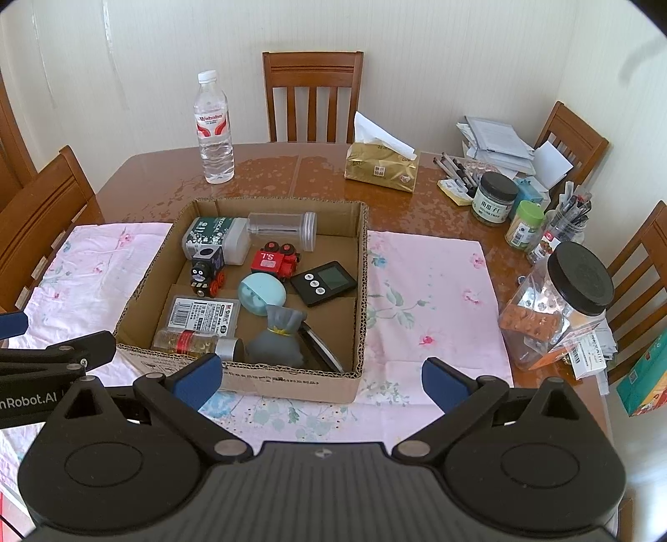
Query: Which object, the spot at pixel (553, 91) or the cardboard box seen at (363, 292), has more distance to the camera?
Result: The spot at pixel (553, 91) is deeper.
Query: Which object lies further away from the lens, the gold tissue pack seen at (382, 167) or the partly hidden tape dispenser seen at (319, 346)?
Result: It would be the gold tissue pack.
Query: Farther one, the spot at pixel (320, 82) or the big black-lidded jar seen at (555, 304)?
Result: The spot at pixel (320, 82).
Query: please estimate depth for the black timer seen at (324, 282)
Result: That's 369 mm.
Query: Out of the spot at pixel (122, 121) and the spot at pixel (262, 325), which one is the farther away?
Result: It's the spot at pixel (122, 121).
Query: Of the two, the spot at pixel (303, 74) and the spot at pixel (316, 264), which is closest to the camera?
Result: Looks like the spot at pixel (316, 264).
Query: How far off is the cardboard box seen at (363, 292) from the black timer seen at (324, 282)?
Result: They're about 78 mm apart.
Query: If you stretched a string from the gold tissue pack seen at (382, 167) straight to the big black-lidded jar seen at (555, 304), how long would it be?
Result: Around 369 mm, point to point.
